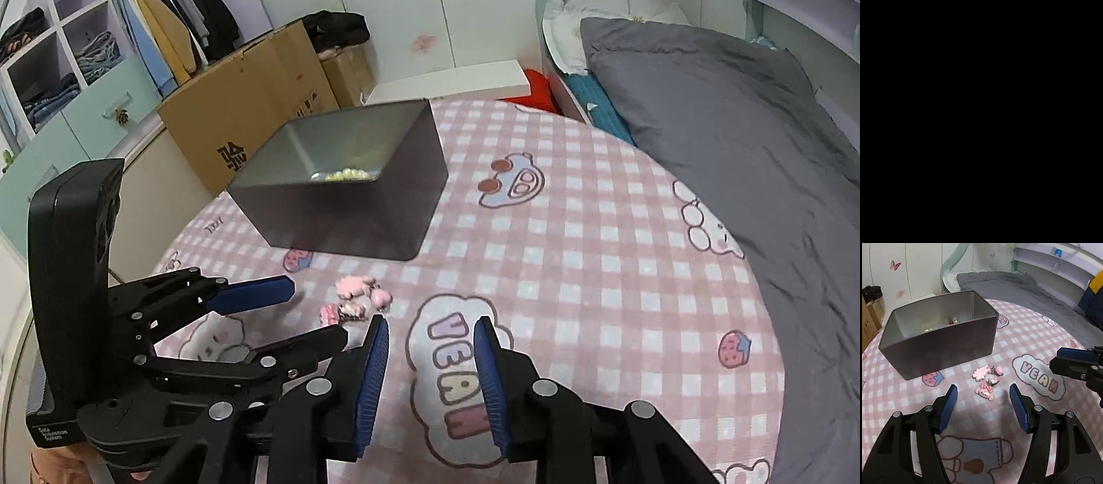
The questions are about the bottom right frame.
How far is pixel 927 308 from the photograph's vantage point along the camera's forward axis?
0.156 meters

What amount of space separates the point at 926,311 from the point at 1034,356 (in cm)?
19.3

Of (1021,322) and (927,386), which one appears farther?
(1021,322)

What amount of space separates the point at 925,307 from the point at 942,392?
13.4cm

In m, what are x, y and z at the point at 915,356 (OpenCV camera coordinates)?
(-0.075, -0.007, 0.112)

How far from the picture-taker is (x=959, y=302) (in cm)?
17.3

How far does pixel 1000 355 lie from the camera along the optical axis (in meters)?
0.172

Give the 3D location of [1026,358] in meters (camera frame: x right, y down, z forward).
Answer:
(0.069, -0.008, 0.172)

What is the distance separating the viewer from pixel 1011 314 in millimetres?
249

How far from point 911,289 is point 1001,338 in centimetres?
127.6

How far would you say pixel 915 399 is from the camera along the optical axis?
12.2 centimetres

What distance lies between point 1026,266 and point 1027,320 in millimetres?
1729

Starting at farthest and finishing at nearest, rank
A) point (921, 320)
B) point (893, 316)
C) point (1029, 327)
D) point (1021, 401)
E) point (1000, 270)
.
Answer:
1. point (1000, 270)
2. point (1029, 327)
3. point (921, 320)
4. point (893, 316)
5. point (1021, 401)

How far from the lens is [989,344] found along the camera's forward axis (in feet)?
0.501

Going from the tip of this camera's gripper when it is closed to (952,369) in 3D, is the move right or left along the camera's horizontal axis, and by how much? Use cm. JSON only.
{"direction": "left", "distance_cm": 4.2}

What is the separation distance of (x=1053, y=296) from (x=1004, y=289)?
0.621 m

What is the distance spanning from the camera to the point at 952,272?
95.7 centimetres

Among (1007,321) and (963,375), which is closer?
(963,375)

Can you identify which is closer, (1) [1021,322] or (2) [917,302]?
(2) [917,302]

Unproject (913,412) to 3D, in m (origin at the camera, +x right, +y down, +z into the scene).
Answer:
(-0.084, 0.061, 0.113)

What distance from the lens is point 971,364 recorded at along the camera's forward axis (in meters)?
0.159

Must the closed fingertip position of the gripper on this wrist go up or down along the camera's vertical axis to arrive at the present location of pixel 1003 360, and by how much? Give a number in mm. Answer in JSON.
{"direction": "up", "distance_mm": 32}

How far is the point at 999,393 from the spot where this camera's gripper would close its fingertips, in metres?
0.022

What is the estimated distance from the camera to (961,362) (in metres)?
0.156

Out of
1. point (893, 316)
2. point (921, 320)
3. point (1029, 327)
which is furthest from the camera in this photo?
point (1029, 327)

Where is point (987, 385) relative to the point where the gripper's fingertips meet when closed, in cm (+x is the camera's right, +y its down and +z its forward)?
(0.5, -0.2, 0.2)

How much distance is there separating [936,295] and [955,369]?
135.6 centimetres
